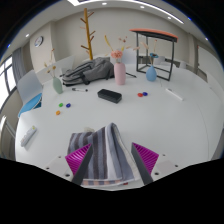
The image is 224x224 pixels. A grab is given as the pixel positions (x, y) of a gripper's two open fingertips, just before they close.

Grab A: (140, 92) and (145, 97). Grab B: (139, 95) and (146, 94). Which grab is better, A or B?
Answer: A

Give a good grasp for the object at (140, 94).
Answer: [[136, 95], [148, 94]]

